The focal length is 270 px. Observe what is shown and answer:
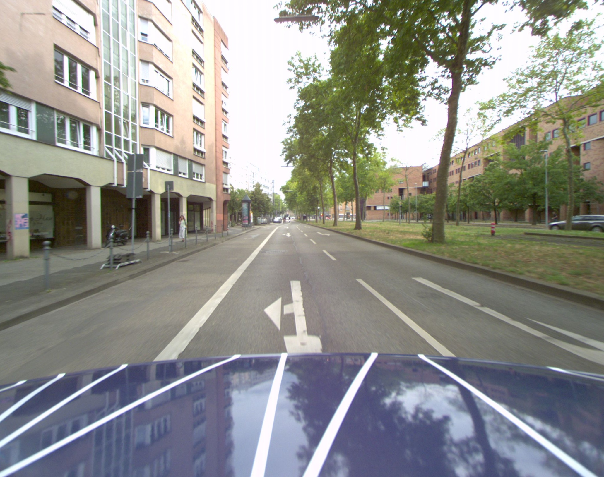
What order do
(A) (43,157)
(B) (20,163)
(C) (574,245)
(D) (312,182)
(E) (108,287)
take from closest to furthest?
(E) (108,287) → (B) (20,163) → (A) (43,157) → (C) (574,245) → (D) (312,182)

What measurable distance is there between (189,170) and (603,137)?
55.8 meters

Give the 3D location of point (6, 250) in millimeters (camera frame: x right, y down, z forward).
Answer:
(-10777, 443, 9078)

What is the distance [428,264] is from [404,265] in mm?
1025

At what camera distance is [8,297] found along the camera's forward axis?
17.5 ft

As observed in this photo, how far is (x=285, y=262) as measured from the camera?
10.1 meters

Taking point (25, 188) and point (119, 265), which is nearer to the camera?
point (119, 265)

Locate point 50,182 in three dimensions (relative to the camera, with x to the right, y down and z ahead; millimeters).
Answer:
(-11752, -2613, 11525)

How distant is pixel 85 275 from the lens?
298 inches

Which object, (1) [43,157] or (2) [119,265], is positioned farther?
(1) [43,157]

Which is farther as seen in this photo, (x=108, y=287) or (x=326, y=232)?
(x=326, y=232)

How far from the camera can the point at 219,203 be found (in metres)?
25.5

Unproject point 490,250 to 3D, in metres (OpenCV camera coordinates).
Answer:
(6.73, 0.40, 10.09)

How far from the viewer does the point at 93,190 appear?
1213 centimetres

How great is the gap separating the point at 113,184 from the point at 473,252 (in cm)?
1666

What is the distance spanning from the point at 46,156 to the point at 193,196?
1197 centimetres

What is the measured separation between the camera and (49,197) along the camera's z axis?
41.2ft

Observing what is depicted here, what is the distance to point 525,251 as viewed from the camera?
9903 mm

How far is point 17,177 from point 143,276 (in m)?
6.79

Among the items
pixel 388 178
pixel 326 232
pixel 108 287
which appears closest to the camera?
pixel 108 287

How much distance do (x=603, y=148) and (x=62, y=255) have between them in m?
62.1

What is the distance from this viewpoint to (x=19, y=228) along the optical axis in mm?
9265

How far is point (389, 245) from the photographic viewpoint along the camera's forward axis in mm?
13300
